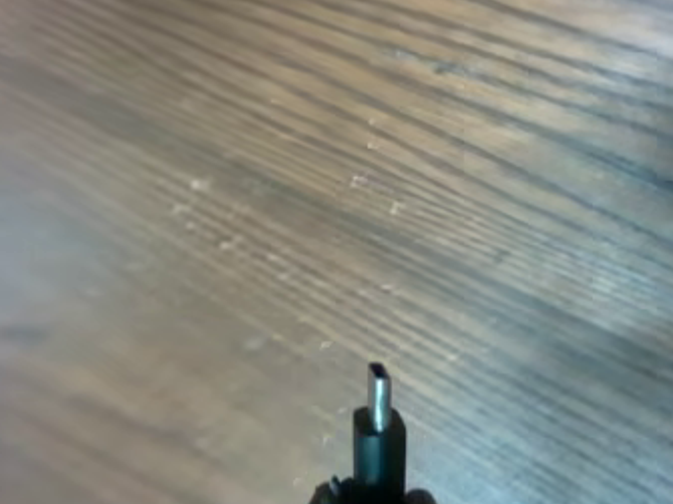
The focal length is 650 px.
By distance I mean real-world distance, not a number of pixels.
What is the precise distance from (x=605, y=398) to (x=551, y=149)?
0.055m

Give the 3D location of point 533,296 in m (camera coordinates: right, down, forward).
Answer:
(0.044, 0.010, 0.143)

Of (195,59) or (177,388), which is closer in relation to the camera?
(195,59)

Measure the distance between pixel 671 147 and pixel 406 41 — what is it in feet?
0.209

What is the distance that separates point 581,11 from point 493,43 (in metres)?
0.019

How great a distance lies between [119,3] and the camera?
0.202 meters

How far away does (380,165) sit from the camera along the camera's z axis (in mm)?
160

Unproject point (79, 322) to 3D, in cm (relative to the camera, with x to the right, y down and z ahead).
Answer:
(-8.9, 2.5, 23.3)

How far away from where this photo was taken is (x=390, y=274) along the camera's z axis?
0.162 meters

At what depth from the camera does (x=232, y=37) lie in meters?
0.180

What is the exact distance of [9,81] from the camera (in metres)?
0.236

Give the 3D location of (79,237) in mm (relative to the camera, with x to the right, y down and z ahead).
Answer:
(-86, -4, 227)

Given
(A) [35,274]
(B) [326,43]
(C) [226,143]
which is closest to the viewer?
(B) [326,43]

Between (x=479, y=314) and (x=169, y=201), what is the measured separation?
10.1 centimetres

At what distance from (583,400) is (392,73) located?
3.43 inches

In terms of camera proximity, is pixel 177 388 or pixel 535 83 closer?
pixel 535 83

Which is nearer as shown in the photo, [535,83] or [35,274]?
[535,83]

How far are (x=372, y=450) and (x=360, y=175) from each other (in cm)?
9.0

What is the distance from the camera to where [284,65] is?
0.172 metres

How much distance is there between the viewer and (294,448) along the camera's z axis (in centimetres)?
18.7

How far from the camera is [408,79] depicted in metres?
0.153

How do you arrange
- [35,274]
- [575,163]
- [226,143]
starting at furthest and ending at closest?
[35,274] > [226,143] > [575,163]

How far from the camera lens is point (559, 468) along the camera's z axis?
14.4 centimetres
